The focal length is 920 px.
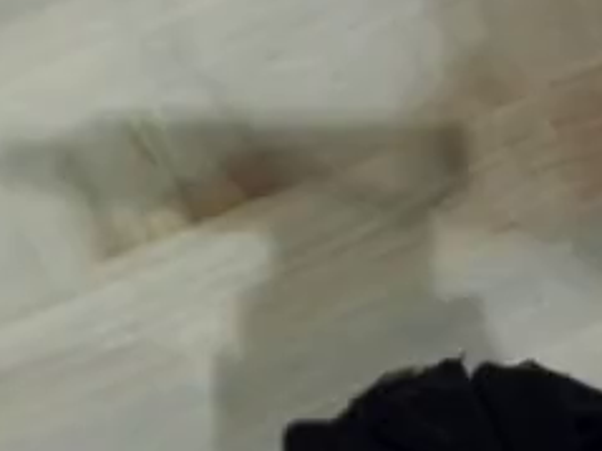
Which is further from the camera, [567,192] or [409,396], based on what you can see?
[567,192]

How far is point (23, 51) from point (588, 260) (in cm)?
22.5

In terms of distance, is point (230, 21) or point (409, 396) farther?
point (230, 21)

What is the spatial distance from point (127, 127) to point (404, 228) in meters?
0.11

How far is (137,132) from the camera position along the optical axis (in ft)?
1.12

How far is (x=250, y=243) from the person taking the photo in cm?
34.4

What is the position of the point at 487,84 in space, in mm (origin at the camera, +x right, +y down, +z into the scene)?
(69, -52, 354)

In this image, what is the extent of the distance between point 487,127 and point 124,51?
13.8cm

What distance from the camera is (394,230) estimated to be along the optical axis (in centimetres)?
35.0

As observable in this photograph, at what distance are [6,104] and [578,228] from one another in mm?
219

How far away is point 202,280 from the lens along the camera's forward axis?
0.34 m

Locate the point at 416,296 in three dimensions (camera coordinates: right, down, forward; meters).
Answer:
(0.044, 0.027, 0.350)

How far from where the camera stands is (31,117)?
0.34 meters

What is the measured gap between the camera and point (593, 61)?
0.36 m

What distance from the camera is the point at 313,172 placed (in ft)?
1.14

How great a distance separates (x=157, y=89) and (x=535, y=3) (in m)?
0.14

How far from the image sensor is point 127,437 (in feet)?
1.11

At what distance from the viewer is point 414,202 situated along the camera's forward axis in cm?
35.0

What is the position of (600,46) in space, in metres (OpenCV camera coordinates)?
(0.112, -0.066, 0.359)

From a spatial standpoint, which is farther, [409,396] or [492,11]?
[492,11]

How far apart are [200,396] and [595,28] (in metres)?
0.20
